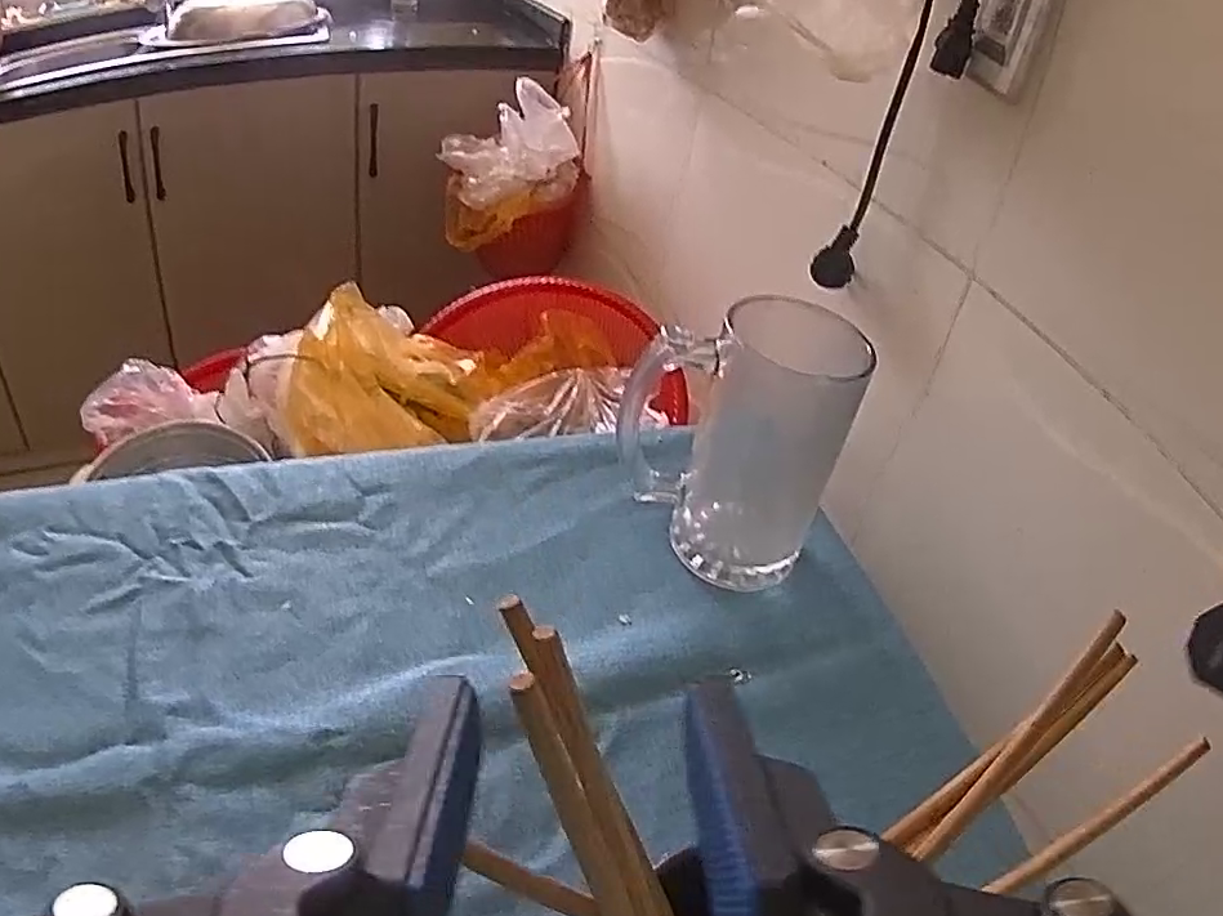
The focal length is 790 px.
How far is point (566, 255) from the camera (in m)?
1.28
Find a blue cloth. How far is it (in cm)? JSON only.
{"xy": [13, 697], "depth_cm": 31.8}
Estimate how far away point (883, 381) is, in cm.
60.1
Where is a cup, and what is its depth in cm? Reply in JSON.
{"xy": [794, 407], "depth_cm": 37.4}
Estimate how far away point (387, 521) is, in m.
0.45
